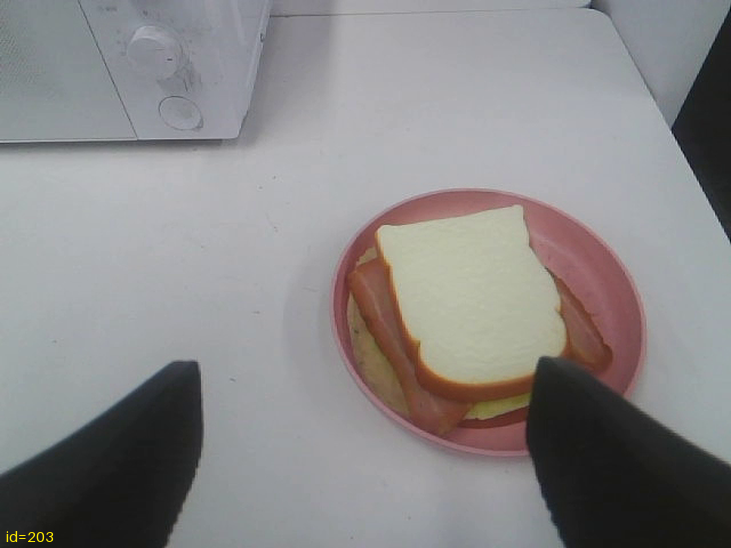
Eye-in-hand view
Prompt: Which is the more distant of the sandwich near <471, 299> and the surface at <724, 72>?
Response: the surface at <724, 72>

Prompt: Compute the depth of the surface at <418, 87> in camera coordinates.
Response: 59.6 centimeters

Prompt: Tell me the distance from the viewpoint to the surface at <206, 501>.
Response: 33.9 centimeters

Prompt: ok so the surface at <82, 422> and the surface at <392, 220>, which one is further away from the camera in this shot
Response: the surface at <392, 220>

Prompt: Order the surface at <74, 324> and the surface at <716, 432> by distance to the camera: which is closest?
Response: the surface at <716, 432>

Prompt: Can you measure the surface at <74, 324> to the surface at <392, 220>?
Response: 24.5 centimeters

